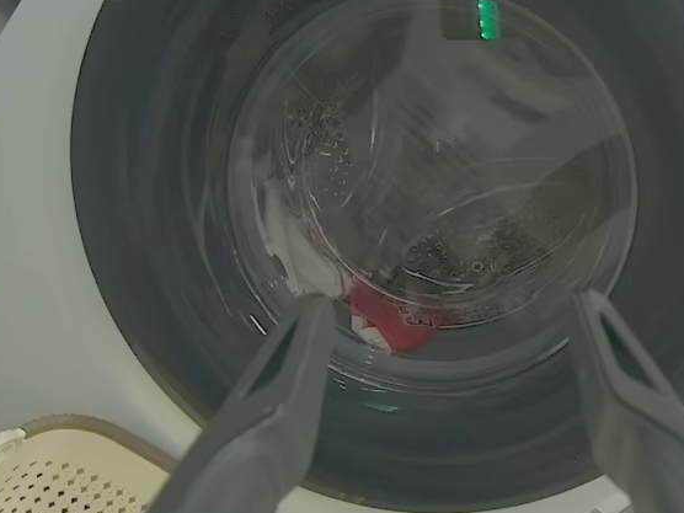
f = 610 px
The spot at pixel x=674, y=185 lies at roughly 32.3cm from the camera.
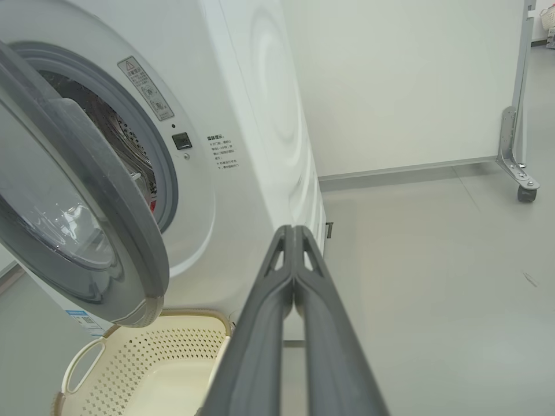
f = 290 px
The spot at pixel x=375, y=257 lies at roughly 64.9cm from the camera.
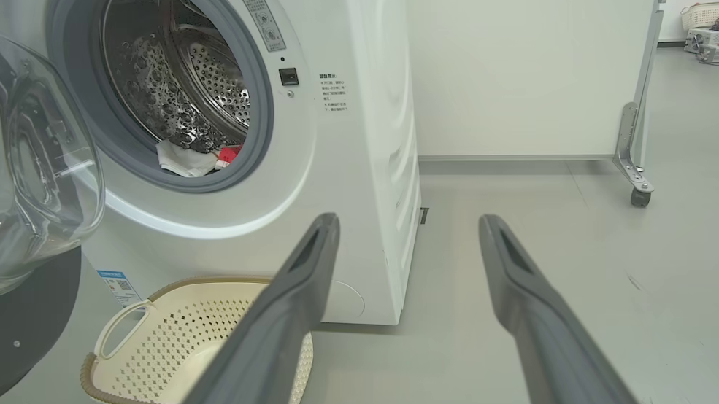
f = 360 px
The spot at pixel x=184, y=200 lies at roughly 53.6cm from the camera.
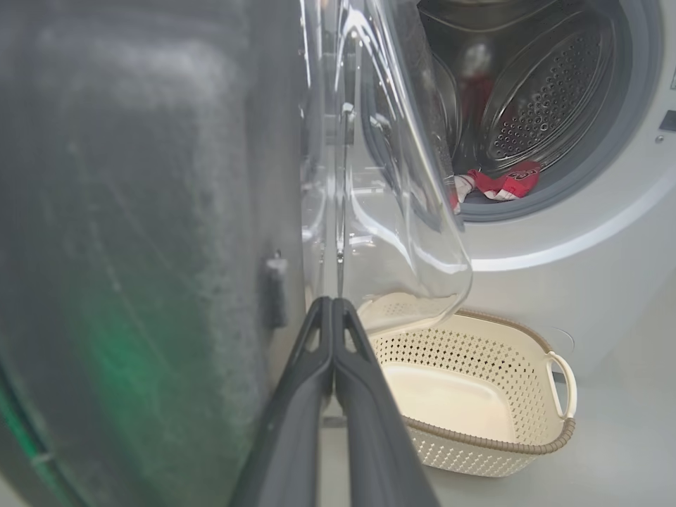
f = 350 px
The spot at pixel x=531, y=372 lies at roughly 51.1cm from the camera.
